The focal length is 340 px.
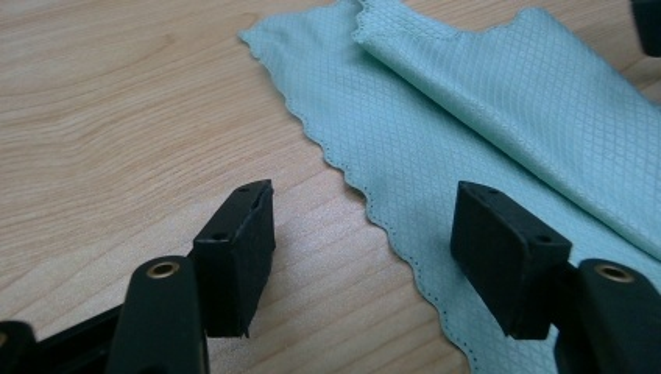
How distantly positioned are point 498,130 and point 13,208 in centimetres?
17.3

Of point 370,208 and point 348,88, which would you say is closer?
point 370,208

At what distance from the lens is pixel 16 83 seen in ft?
0.476

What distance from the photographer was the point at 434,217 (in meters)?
0.114

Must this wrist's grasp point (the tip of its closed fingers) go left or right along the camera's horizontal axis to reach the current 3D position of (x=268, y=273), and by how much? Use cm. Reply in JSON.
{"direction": "left", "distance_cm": 2.8}

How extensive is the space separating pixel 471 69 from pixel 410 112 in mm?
35

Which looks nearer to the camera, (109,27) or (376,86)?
(376,86)

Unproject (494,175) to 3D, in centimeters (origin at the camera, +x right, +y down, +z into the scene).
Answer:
(5.9, -0.4, 12.1)

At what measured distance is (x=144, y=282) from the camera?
0.200 ft

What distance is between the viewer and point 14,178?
12.1 centimetres

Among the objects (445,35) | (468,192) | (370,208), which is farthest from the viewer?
(445,35)

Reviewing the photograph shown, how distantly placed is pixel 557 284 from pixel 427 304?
4.2 centimetres

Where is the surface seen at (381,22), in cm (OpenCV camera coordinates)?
(2.3, -7.7, 15.7)

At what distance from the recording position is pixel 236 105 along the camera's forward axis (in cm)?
13.9

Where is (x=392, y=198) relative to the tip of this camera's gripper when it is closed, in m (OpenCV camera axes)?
(0.012, -0.004, 0.004)

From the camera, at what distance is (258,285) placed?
3.14 inches

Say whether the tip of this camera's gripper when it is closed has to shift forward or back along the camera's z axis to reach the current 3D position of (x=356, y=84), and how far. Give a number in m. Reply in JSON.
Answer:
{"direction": "forward", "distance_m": 0.031}

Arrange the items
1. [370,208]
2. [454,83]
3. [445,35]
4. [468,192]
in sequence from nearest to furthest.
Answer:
1. [468,192]
2. [370,208]
3. [454,83]
4. [445,35]

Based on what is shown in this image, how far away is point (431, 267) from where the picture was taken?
105mm

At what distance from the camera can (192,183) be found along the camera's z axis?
0.394ft

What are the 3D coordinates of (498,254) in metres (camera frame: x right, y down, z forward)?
(0.036, 0.014, 0.072)

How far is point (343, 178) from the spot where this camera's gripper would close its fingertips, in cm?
1.4

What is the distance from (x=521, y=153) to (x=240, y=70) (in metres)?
0.119

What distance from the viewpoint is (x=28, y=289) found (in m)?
0.101

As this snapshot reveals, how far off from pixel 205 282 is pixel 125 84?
4.67 inches

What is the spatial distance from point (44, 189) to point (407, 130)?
0.440 feet
